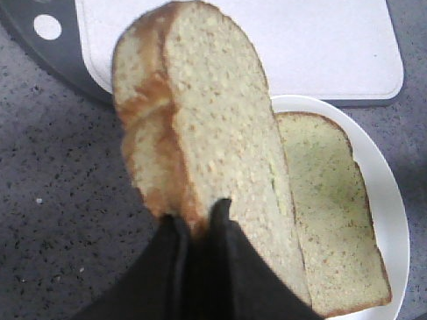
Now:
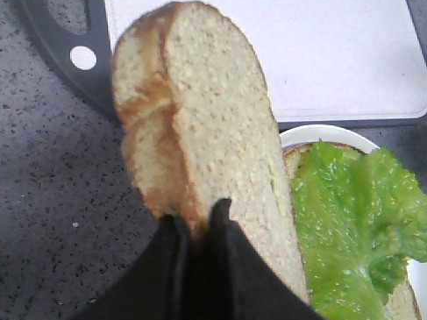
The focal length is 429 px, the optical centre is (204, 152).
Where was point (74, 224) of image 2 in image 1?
[38, 200]
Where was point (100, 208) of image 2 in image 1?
[65, 184]
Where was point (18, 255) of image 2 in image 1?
out of view
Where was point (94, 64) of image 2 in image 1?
[59, 34]
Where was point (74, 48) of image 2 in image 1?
[37, 17]
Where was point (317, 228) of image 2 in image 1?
hidden
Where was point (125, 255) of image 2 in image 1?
[92, 232]
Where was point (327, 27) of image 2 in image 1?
[302, 5]
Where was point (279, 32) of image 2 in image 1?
[253, 8]
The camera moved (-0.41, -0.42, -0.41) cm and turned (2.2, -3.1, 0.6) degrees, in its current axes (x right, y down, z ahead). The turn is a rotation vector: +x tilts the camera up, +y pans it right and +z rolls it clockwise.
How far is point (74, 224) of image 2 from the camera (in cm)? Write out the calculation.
Same point in image 1: (38, 200)
Lens distortion: small
Without the rotation = (38, 200) rotated by (-2.2, 3.1, -0.6) degrees = (64, 217)
Disparity in x = 64 - 74 = -10 px
Pixels from centre = 64 - 204 = -140 px
Depth = (focal length · move right - pixels from centre · move ahead) / disparity = (429 · (-0.41) - (-140) · (-0.41)) / (-10) = (-175.89 - 57.4) / (-10) = -233.29 / (-10) = 23.3 cm
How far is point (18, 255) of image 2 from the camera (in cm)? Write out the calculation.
Same point in image 1: out of view, so can't triangulate
Estimated depth ≈ 22.2 cm
